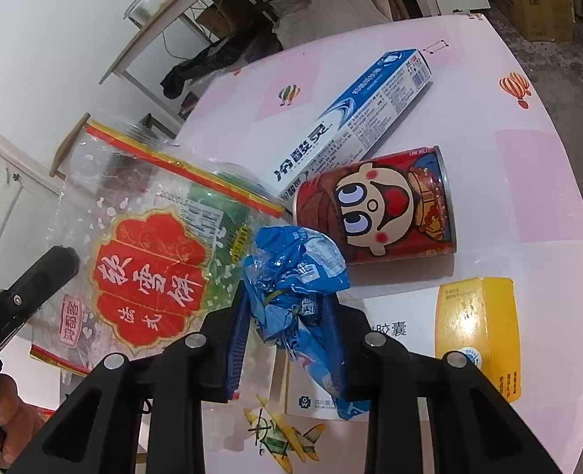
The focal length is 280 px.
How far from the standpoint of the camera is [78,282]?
0.369 ft

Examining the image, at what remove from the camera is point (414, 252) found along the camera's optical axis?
13.9 centimetres

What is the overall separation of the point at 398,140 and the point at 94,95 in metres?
1.68

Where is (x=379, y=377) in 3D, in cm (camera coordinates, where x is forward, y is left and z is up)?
(6.6, -2.4, -3.8)

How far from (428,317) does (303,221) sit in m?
0.09

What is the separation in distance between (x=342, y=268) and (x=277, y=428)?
0.14 meters

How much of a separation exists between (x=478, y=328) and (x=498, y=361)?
22mm

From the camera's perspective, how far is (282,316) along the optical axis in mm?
108

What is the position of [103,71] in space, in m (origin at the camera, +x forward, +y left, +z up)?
(1.140, 1.118, 0.970)

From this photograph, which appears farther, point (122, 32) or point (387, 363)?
point (122, 32)

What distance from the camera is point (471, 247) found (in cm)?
15.4

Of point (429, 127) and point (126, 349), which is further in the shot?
point (429, 127)

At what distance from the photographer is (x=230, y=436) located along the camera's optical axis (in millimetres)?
180

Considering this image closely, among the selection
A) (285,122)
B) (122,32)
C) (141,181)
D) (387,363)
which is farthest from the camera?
(122,32)

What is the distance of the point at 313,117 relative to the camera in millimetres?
304

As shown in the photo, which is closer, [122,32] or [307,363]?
[307,363]

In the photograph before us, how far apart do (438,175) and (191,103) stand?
170.1 centimetres

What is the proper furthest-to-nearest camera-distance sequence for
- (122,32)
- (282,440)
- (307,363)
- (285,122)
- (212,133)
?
(122,32) → (212,133) → (285,122) → (282,440) → (307,363)

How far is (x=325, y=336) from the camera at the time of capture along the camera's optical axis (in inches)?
3.98

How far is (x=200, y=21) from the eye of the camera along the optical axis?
118.4 centimetres

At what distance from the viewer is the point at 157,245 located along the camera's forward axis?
0.13m

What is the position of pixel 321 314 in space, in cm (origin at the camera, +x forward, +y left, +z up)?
(10.7, -1.2, -3.1)

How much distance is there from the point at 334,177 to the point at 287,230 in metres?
0.06
